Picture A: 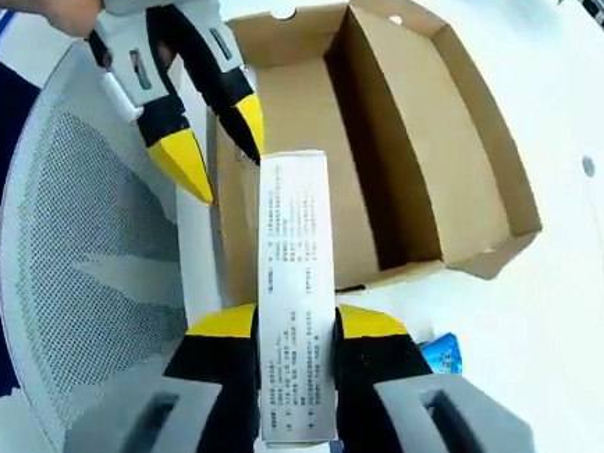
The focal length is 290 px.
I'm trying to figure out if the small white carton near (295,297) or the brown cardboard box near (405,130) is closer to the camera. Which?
small white carton
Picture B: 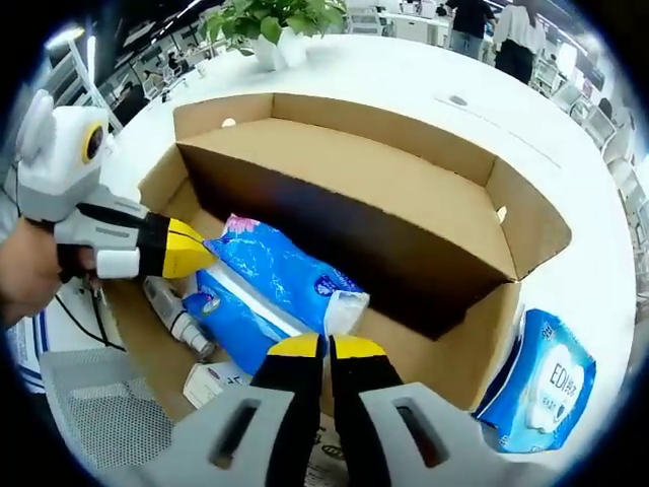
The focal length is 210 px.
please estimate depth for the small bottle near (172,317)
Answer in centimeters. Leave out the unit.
14.5
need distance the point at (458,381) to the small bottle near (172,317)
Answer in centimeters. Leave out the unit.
21.1
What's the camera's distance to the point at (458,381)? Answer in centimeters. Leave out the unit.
6.9
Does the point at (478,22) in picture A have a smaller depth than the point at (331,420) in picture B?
no
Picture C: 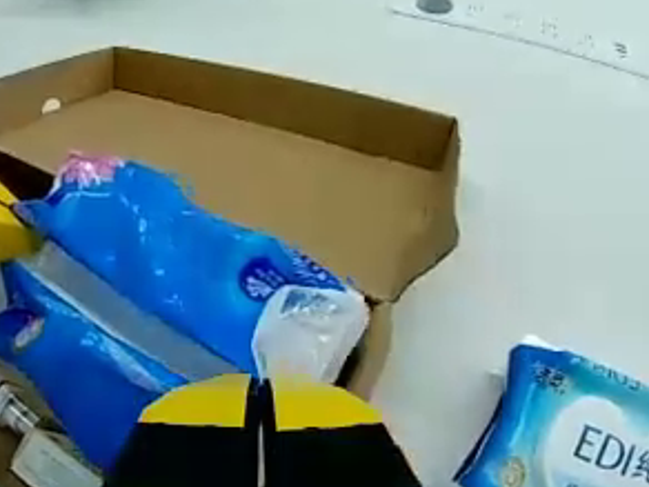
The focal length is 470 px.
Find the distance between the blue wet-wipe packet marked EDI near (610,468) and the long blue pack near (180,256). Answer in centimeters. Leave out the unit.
22.5
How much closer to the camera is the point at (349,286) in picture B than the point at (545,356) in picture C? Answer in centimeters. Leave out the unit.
7.7
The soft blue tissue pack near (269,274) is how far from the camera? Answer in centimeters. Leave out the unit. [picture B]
13.3
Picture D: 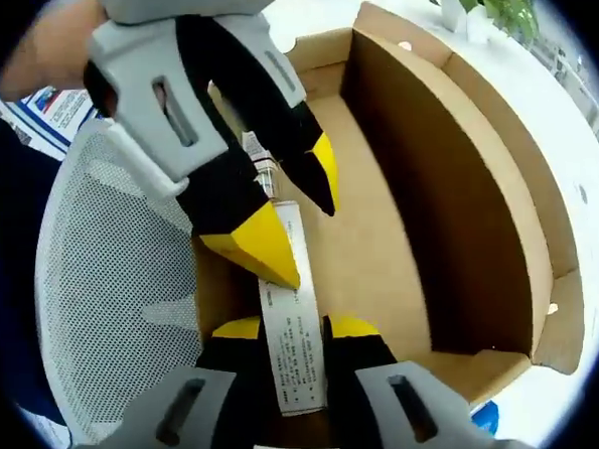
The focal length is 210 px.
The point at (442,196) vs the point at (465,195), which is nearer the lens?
point at (465,195)
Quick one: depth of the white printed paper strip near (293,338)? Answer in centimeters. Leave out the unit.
9.3
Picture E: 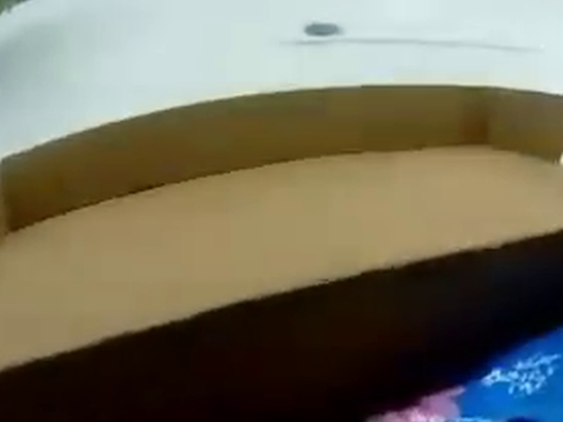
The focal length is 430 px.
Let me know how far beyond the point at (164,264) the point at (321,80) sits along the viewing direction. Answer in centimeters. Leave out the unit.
22.5
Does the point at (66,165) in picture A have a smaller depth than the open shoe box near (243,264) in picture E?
no
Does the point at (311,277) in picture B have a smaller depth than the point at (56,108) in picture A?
yes
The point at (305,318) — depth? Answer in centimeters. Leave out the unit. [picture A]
10.2
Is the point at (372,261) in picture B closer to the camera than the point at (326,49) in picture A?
yes
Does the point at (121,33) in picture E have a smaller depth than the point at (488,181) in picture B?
no
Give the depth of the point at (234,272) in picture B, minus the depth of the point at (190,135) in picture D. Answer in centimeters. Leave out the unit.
8.5
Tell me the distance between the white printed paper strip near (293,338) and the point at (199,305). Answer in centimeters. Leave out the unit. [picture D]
4.8
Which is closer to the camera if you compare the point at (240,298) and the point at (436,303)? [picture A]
point at (240,298)
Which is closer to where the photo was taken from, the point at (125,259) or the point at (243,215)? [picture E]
point at (125,259)
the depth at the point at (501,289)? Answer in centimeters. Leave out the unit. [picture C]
28.3
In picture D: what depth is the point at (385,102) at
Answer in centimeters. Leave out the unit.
15.7
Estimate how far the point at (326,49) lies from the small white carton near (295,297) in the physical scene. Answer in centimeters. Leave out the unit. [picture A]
33.6
